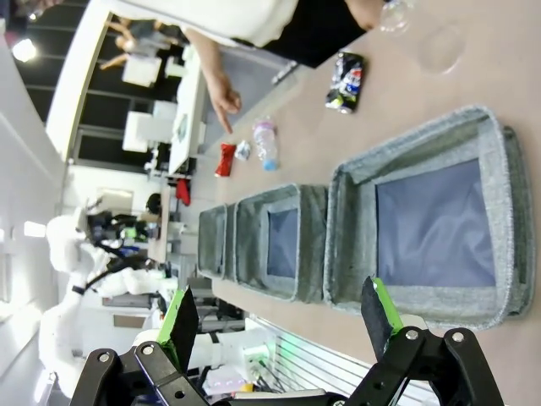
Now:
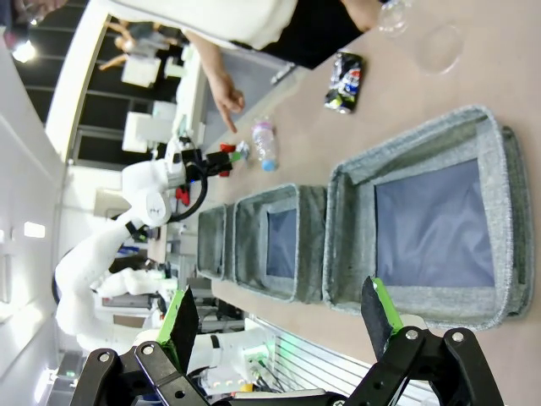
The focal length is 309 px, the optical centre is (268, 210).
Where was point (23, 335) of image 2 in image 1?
[23, 334]
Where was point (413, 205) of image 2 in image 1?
[414, 205]
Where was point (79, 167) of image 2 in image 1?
[80, 166]
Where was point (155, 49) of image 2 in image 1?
[155, 49]
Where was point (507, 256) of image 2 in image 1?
[508, 256]
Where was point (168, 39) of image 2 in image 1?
[169, 38]
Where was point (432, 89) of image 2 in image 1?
[433, 89]
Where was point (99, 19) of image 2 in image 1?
[100, 18]
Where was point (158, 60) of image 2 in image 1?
[159, 60]
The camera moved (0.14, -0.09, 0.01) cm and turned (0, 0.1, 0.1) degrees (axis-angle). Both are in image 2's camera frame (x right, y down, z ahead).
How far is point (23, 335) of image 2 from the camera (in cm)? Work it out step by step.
Match in image 1: (23, 334)
Lens distortion: too large to triangulate
Depth by eye ≈ 278.0 cm
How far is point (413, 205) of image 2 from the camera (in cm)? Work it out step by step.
Match in image 1: (414, 205)
Lens distortion: too large to triangulate
Depth by eye ≈ 40.0 cm
